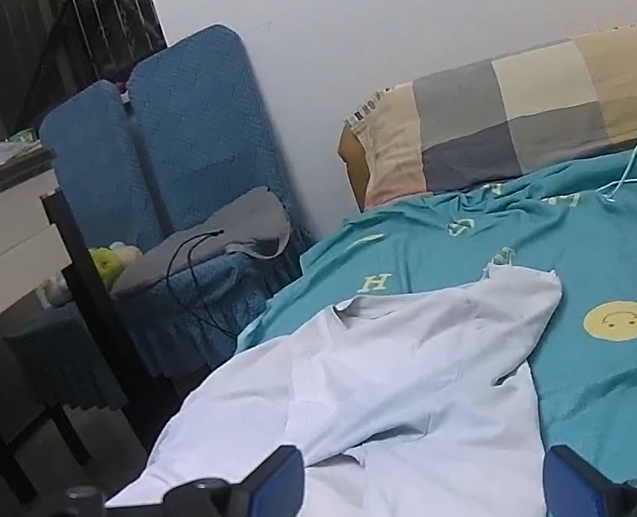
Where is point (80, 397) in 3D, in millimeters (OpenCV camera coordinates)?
(-608, 327, 1350)

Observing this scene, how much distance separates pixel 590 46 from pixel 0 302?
1.123 m

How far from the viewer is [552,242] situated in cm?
68.9

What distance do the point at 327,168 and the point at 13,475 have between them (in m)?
1.218

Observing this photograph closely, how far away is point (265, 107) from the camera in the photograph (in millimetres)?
1492

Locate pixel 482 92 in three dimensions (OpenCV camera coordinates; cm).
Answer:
(30.3, -32.4, 106.2)

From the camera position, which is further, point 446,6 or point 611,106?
point 446,6

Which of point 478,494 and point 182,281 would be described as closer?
point 478,494

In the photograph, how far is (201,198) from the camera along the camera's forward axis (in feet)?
5.119

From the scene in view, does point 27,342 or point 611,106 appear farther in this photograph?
point 27,342

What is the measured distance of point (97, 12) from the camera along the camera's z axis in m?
1.663

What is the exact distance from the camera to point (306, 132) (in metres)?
1.477

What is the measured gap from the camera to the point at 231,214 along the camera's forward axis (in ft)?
4.814

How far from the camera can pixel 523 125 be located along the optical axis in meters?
0.983

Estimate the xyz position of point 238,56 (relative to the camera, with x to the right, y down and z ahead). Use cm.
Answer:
(-22.0, -52.0, 144.3)

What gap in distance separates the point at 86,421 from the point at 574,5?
1.813 m

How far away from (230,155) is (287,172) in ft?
0.520

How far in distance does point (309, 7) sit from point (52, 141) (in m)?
0.855

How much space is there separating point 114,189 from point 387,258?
39.37 inches

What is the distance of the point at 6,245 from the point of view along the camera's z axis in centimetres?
81.1

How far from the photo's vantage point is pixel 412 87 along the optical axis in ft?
3.830

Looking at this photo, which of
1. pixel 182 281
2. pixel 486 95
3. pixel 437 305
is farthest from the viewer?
pixel 182 281

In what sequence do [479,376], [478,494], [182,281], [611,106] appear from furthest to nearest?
[182,281]
[611,106]
[479,376]
[478,494]
